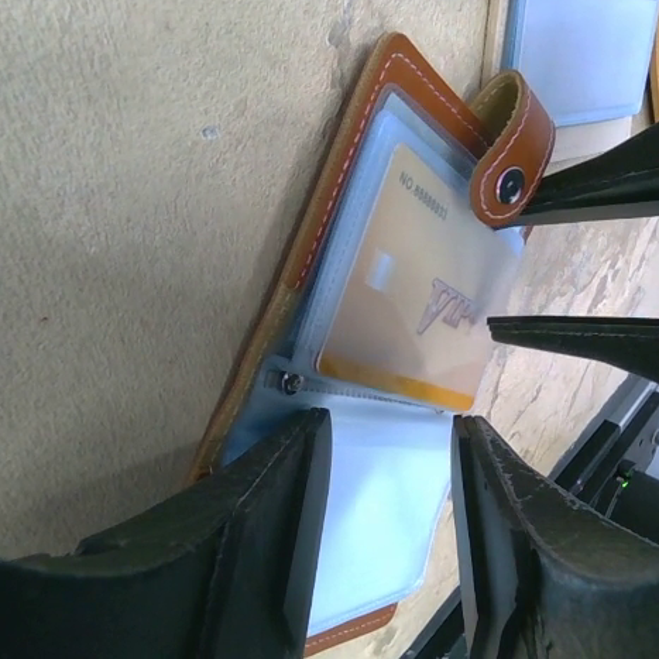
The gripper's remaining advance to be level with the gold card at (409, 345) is 2.5 centimeters.
